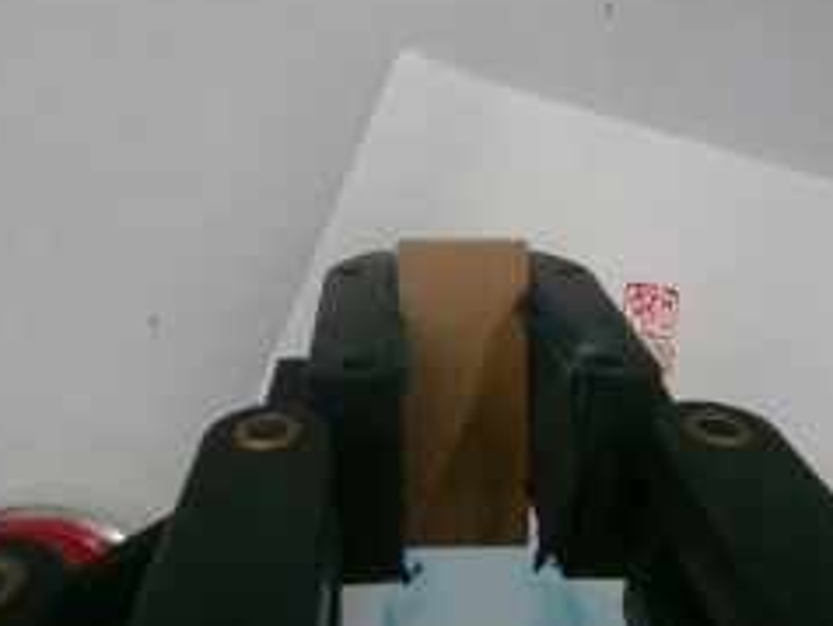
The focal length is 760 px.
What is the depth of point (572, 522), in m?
0.09
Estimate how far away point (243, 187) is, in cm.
20.7
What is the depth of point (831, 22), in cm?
20.2
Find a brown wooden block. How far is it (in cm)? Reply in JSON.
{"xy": [460, 274], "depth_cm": 9.8}
